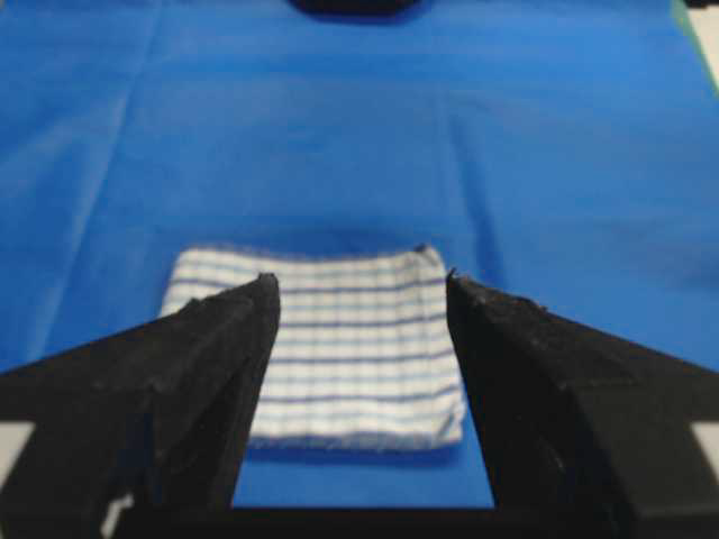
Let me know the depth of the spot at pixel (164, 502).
9.8 cm
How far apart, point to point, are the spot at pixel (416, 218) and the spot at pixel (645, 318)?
16.9 cm
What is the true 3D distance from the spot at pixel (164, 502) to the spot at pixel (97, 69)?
62.7 cm
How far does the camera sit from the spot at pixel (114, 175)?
55.1 cm
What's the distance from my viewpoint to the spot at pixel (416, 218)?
52.2 cm
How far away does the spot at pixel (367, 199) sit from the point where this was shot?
53.6 cm
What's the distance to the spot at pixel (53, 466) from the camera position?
8.9 cm
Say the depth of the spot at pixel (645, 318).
46.1 cm
